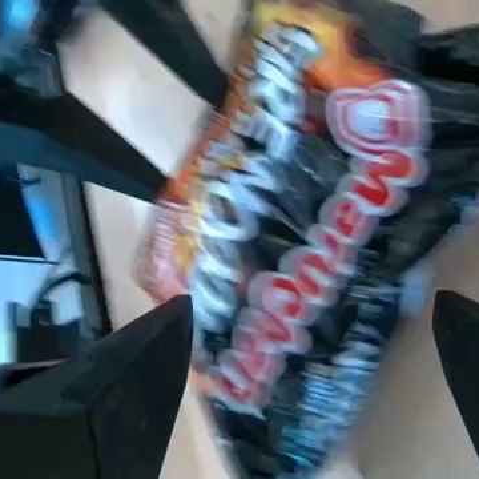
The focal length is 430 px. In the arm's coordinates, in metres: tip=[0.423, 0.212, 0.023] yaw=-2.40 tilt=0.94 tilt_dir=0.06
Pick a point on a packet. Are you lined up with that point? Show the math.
Packet: at (383, 124)
Where the gripper would land if lowered straight down: (312, 312)
Error right in the image ~ 0.025 m
Error up in the image ~ 0.041 m
Image right, in the arm's axes = (cos(yaw), sin(yaw)) = (cos(-2.40), sin(-2.40)) = (-0.737, -0.675)
Image up, in the arm's axes = (-sin(yaw), cos(yaw)) = (0.675, -0.737)
Move = error right * image right + error up * image up = 0.025 * (-0.737, -0.675) + 0.041 * (0.675, -0.737) = (0.009, -0.047) m
Goal = tip + move = (0.423, 0.212) + (0.009, -0.047) = (0.432, 0.165) m
Length of the move = sqrt(0.009**2 + (-0.047)**2) = 0.048 m
Lined up (within 0.02 m)? 0.048 >= 0.02, so no
